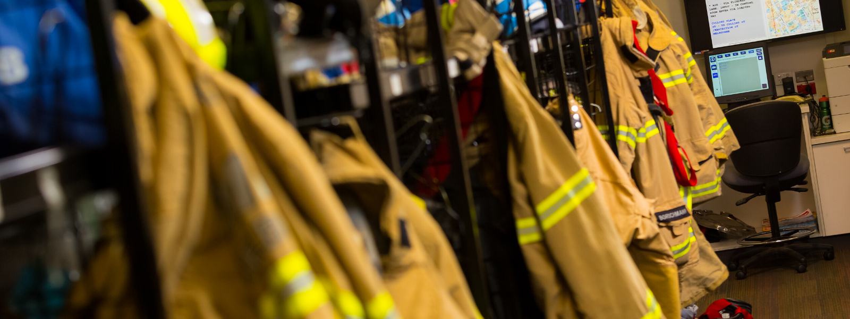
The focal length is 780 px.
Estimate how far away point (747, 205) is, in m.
5.041
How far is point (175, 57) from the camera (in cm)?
140.6
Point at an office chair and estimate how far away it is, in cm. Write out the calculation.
Pixel: (768, 178)
Edge pixels: (763, 102), (775, 255)
Span in pixels = √((775 − 763)² + (255 − 102)²) = 153 px
True span ≈ 84.8 cm
Distance = focal length × true span / span in pixels = 780 × 84.8 / 153 = 432.3 cm
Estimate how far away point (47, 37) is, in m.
1.456
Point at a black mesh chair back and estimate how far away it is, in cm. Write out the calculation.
Pixel: (767, 137)
Edge pixels: (757, 175), (775, 100)
Span in pixels = √((775 − 757)² + (175 − 100)²) = 77 px
True span ≈ 42.0 cm
Distance = focal length × true span / span in pixels = 780 × 42.0 / 77 = 425.5 cm
